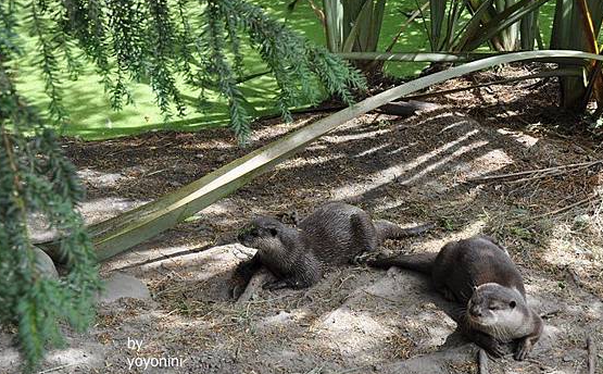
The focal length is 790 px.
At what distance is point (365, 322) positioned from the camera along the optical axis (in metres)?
3.29

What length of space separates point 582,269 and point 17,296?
301 cm

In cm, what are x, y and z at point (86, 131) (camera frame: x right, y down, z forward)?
(-156, -41, 575)

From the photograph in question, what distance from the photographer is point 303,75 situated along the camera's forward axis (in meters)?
1.89

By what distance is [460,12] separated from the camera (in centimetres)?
573

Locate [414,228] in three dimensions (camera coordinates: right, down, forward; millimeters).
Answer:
(581, 215, 4041)

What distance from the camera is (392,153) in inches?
193

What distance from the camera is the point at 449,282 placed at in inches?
137

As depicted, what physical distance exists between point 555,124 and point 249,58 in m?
2.72

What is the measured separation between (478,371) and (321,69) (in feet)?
5.23

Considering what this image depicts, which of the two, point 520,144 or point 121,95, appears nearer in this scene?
point 121,95

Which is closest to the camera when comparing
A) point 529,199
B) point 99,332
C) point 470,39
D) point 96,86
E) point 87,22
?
point 87,22

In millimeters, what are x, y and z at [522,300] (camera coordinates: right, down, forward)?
(900, 463, 3204)

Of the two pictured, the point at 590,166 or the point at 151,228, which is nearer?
the point at 151,228

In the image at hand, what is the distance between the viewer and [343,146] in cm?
507

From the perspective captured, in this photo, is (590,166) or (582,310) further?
(590,166)

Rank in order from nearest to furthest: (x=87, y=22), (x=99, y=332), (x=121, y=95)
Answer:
(x=87, y=22) < (x=121, y=95) < (x=99, y=332)

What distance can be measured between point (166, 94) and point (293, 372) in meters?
1.30

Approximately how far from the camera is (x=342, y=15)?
18.2ft

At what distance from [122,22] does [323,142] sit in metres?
3.12

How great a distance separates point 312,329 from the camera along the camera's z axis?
3.24 m

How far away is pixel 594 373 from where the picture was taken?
298 centimetres

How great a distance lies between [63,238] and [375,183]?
3.26 metres
